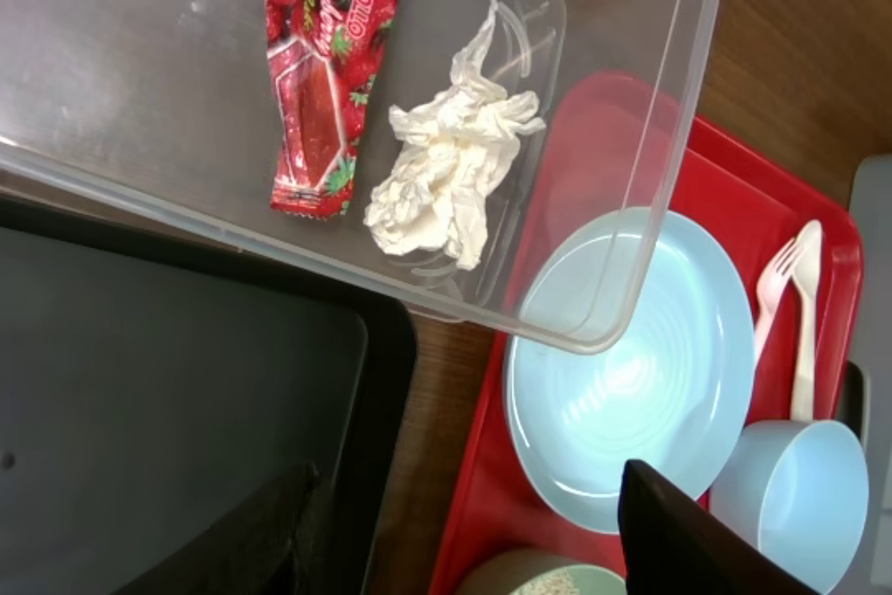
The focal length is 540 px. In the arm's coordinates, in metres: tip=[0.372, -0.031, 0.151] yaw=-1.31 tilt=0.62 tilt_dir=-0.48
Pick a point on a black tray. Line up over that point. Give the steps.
Black tray: pixel (65, 440)
Going straight down, the gripper lands at: (314, 368)
Offset right in the image ≈ -0.092 m
Offset up in the image ≈ -0.022 m
Image right, in the arm's axes = (cos(yaw), sin(yaw)) = (cos(-1.31), sin(-1.31)) = (0.258, -0.966)
Image up, in the arm's axes = (-sin(yaw), cos(yaw)) = (0.966, 0.258)
Move = offset right × image right + offset up × image up = -0.092 × (0.258, -0.966) + (-0.022) × (0.966, 0.258) = (-0.045, 0.083) m
New position = tip + move = (0.372, -0.031) + (-0.045, 0.083) = (0.327, 0.052) m
Length of the move = √((-0.045)² + 0.083²) = 0.094 m
Lined up already (within 0.02 m)? 0.094 ≥ 0.02, so no
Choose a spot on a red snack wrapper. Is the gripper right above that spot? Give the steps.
Red snack wrapper: pixel (329, 33)
Going straight down, the gripper lands at: (314, 368)
Offset right in the image ≈ 0.001 m
Offset up in the image ≈ 0.142 m
Image right, in the arm's axes = (cos(yaw), sin(yaw)) = (cos(-1.31), sin(-1.31)) = (0.258, -0.966)
Image up, in the arm's axes = (-sin(yaw), cos(yaw)) = (0.966, 0.258)
Move = offset right × image right + offset up × image up = 0.001 × (0.258, -0.966) + 0.142 × (0.966, 0.258) = (0.137, 0.036) m
New position = tip + move = (0.372, -0.031) + (0.137, 0.036) = (0.509, 0.005) m
Length of the move = √(0.137² + 0.036²) = 0.142 m
Lined up (within 0.02 m)? 0.142 ≥ 0.02, so no
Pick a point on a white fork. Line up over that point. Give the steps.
White fork: pixel (777, 273)
Going straight down, the gripper lands at: (314, 368)
Offset right in the image ≈ 0.314 m
Offset up in the image ≈ 0.052 m
Image right, in the arm's axes = (cos(yaw), sin(yaw)) = (cos(-1.31), sin(-1.31)) = (0.258, -0.966)
Image up, in the arm's axes = (-sin(yaw), cos(yaw)) = (0.966, 0.258)
Move = offset right × image right + offset up × image up = 0.314 × (0.258, -0.966) + 0.052 × (0.966, 0.258) = (0.131, -0.290) m
New position = tip + move = (0.372, -0.031) + (0.131, -0.290) = (0.503, -0.321) m
Length of the move = √(0.131² + (-0.290)²) = 0.318 m
Lined up already (within 0.02 m)? 0.318 ≥ 0.02, so no
